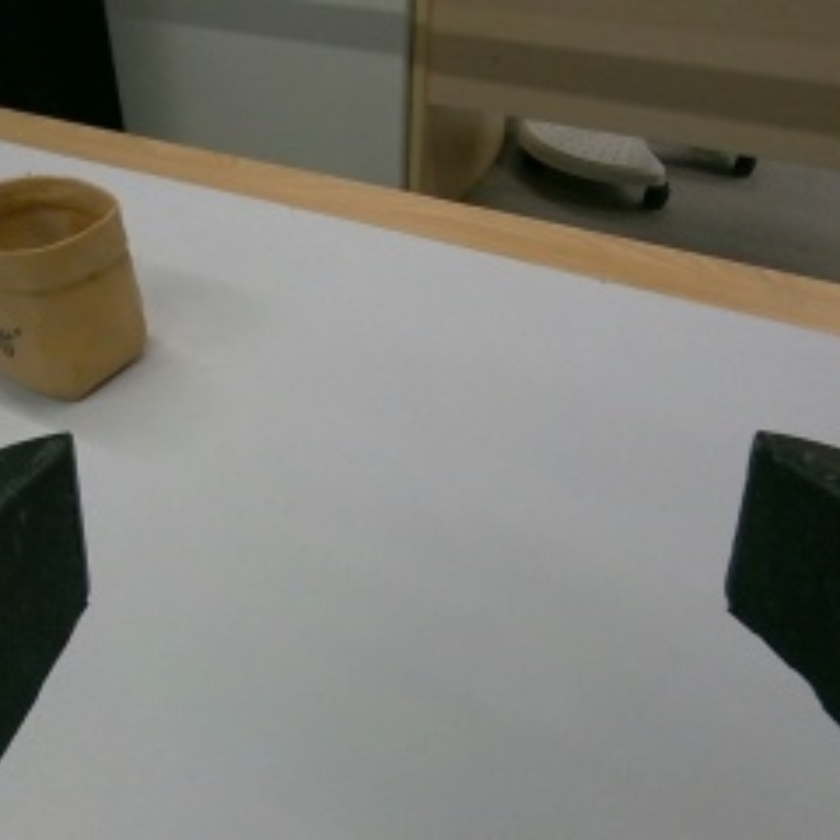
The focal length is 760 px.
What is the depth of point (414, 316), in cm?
39.5
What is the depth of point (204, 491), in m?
0.302
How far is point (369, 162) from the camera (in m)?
1.594
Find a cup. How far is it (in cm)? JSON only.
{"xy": [43, 285], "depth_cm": 30.5}
